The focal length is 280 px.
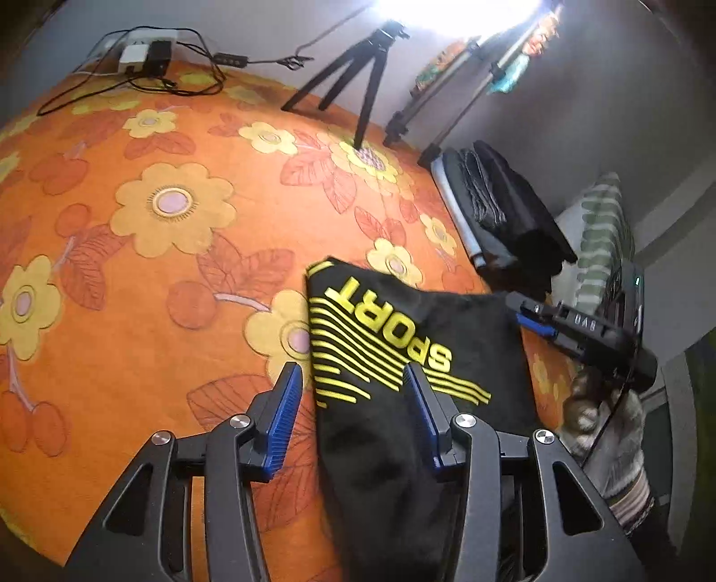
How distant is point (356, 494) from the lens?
0.128 meters

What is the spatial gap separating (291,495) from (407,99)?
601mm

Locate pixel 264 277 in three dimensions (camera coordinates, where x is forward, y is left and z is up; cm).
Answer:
(18.3, 6.2, 1.4)

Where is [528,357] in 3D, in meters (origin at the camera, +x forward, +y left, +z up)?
(0.349, -0.265, -0.090)

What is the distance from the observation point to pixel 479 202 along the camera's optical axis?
37.5 centimetres

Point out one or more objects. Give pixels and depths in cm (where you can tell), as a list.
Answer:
- orange flowered carpet (134, 278): 13.0 cm
- small black tripod (374, 83): 28.9 cm
- striped cushion (600, 237)

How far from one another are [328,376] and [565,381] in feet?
1.746

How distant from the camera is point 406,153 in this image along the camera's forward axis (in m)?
0.474

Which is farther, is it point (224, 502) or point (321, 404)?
point (321, 404)

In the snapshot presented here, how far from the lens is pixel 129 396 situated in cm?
10.1

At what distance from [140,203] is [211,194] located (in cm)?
6.1

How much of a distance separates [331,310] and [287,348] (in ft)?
0.122

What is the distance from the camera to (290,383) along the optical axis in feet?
0.340

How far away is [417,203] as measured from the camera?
1.224ft

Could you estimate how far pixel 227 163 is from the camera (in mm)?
216

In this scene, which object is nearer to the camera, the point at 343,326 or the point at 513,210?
the point at 343,326

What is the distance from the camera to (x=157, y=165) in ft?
0.567

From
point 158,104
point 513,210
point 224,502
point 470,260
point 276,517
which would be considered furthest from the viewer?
point 470,260
